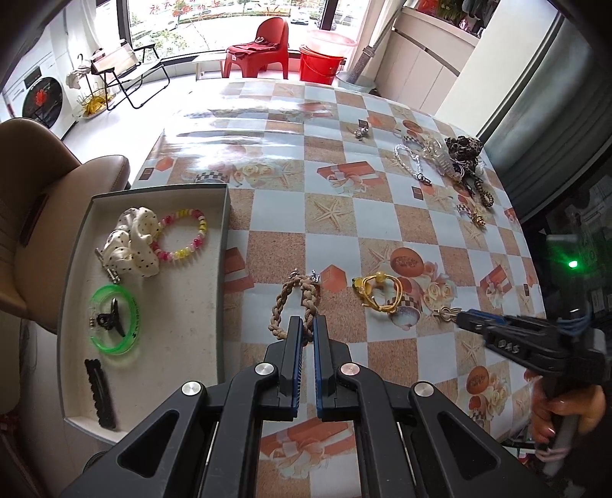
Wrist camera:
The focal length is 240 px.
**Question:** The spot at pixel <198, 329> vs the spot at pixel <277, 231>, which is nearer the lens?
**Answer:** The spot at pixel <198, 329> is closer.

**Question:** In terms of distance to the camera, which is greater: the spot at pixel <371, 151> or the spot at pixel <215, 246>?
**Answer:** The spot at pixel <371, 151>, it's more distant.

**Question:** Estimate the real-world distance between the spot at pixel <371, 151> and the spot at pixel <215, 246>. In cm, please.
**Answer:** That's roughly 30.1 cm.

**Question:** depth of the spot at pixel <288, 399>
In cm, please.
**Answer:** Depth: 6.9 cm.

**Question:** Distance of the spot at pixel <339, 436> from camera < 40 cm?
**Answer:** Yes

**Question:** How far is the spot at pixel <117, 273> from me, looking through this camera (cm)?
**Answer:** The camera is 21.1 cm from the spot at pixel <117, 273>.

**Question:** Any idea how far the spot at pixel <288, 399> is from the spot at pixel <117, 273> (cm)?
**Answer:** Close to 26.3 cm.

